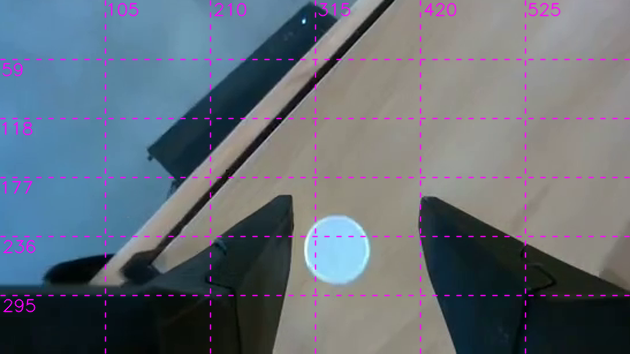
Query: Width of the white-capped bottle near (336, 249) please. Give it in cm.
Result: 2.7 cm
